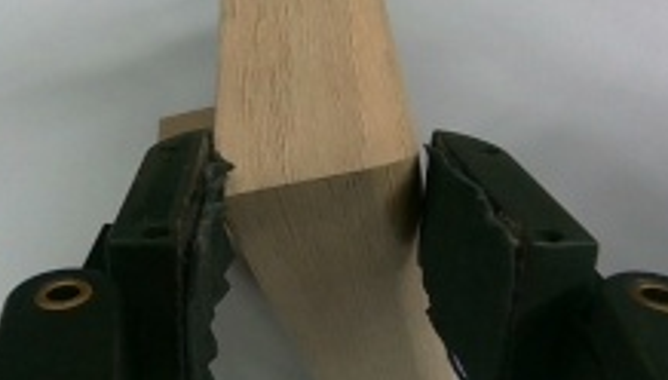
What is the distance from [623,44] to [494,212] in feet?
0.981

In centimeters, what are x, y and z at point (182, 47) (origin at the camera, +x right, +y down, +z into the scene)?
(-6.5, -6.1, 27.4)

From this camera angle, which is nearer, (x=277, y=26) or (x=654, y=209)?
(x=277, y=26)

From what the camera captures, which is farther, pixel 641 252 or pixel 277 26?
pixel 641 252

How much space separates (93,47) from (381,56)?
0.199 meters

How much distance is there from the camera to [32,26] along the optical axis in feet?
0.867

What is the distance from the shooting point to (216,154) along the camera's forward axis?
0.095m

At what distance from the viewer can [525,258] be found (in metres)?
0.074

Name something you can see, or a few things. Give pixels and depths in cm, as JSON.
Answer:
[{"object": "wooden block", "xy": [317, 167], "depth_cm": 9.1}]

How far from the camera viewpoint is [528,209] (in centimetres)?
8.1

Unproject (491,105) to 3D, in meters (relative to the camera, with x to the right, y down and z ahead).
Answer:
(0.066, -0.036, 0.292)

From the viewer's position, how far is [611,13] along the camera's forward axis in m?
0.359

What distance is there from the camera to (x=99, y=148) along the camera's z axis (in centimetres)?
23.3

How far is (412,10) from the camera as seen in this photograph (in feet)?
1.063

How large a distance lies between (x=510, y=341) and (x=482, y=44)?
0.855ft

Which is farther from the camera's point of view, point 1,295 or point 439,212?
point 1,295

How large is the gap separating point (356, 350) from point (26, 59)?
0.195 meters

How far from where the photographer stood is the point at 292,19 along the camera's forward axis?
111 mm
